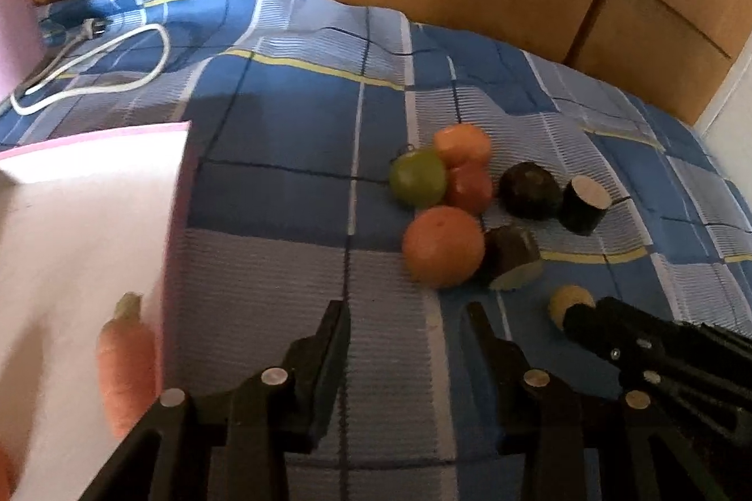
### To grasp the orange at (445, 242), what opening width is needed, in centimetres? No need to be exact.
4 cm

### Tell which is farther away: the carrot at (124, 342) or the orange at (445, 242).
The orange

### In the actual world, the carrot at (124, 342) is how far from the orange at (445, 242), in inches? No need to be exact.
5 in

